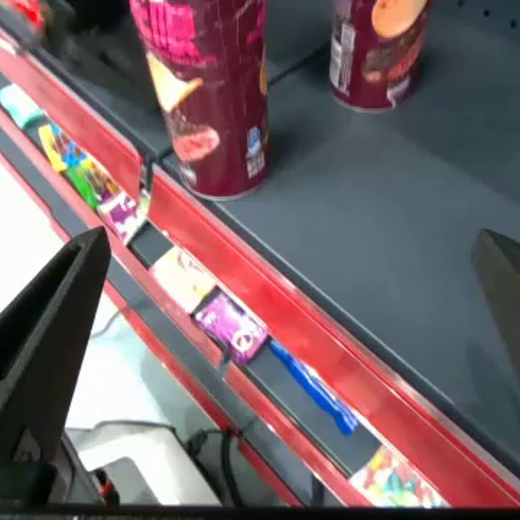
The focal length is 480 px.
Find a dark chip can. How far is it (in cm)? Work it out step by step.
Position in the image: (377, 31)
Opposite edges: (330, 51), (417, 56)
Size in the image = √((417 - 330)² + (56 - 51)²) = 87 px
Physical size ≈ 5.8 cm
Depth = focal length · physical size / size in the image = 480 · 5.8 / 87 = 32.0 cm
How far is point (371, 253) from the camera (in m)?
0.291
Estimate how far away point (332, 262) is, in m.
0.290
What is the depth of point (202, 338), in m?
0.735
